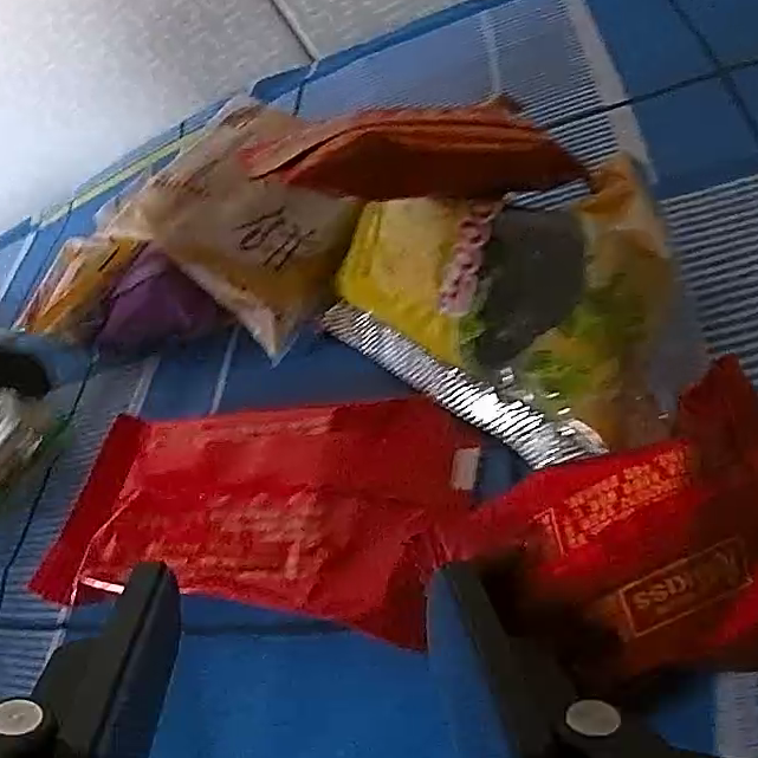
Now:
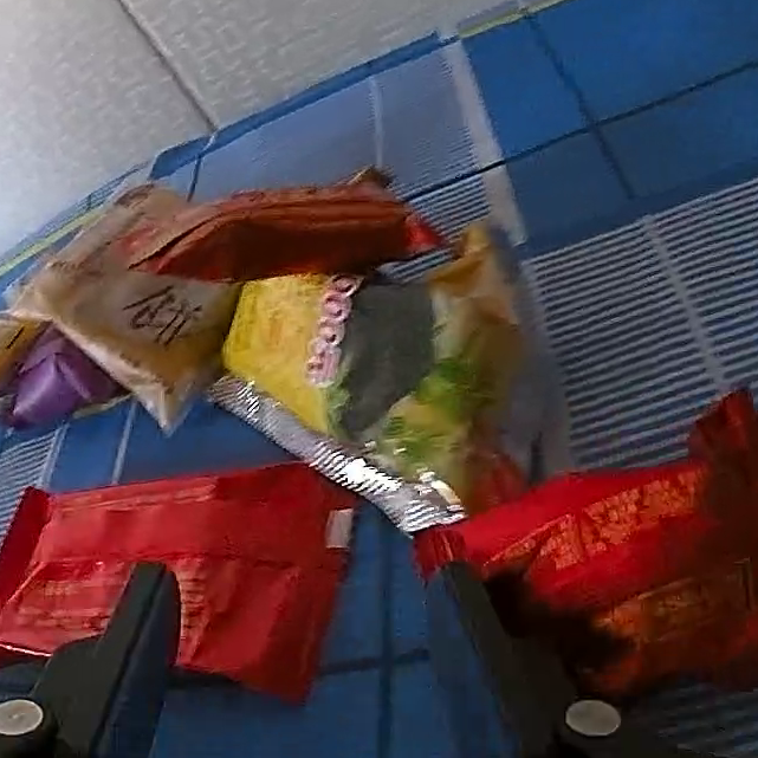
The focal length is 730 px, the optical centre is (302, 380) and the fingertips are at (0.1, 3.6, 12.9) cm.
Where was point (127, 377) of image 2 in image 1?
[232, 302]
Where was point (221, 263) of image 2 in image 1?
[351, 179]
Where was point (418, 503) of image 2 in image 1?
[556, 444]
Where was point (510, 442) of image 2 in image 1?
[656, 383]
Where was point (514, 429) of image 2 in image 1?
[661, 369]
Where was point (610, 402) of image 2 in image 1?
[751, 352]
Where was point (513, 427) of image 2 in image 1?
[660, 367]
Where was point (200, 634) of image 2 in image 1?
[314, 575]
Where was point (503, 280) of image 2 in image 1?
[651, 214]
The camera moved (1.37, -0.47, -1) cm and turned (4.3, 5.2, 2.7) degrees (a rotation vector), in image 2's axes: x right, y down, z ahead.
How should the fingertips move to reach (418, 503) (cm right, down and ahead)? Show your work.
Same point in image 1: (556, 444)
Lens distortion: too large to triangulate
Depth by eye ≈ 14.7 cm
Right of the camera = (x - centre x) * depth / focal length = (418 - 302) * 14.7 / 730 = 2.3 cm
Down from the camera = (y - centre y) * depth / focal length = (503 - 380) * 14.7 / 730 = 2.5 cm
From the fingertips = (right, down, depth) - fingertips = (2.3, 2.5, 14.7) - (0.1, 3.6, 12.9) = (2.2, -1.1, 1.8) cm
Between the fingers? no
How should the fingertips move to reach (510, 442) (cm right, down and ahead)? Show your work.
Same point in image 1: (656, 383)
Lens distortion: too large to triangulate
Depth by eye ≈ 14.2 cm
Right of the camera ≈ 4.2 cm
Down from the camera ≈ 1.3 cm
From the fingertips = (right, down, depth) - fingertips = (4.2, 1.3, 14.2) - (0.1, 3.6, 12.9) = (4.1, -2.3, 1.3) cm
Between the fingers? no
